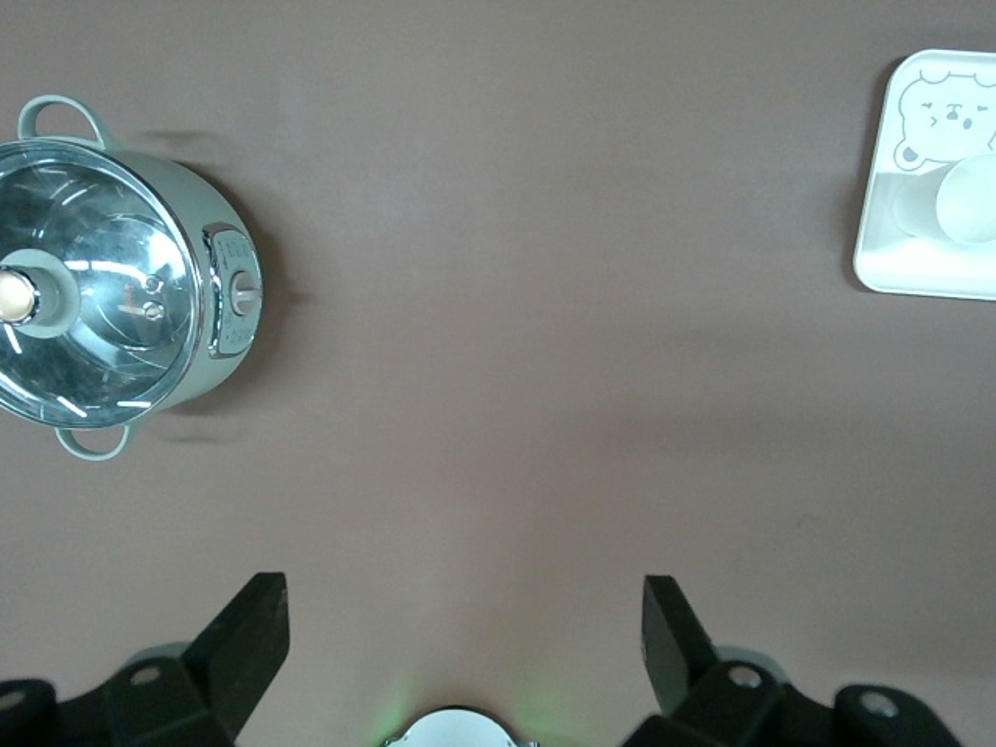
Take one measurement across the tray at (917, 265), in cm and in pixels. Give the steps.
Actual size ≈ 22.5 cm
Opposite edges: (924, 50), (924, 294)
Apparent size = 294 − 50 = 244 px
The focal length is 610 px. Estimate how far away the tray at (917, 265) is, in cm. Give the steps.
Distance from the camera = focal length × actual size ÷ apparent size = 610 × 22.5 ÷ 244 = 56.2 cm
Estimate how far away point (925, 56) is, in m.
0.553
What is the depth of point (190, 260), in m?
0.489
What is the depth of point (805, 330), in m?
0.617
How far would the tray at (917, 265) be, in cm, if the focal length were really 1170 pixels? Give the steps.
Distance from the camera = focal length × actual size ÷ apparent size = 1170 × 22.5 ÷ 244 = 107.9 cm
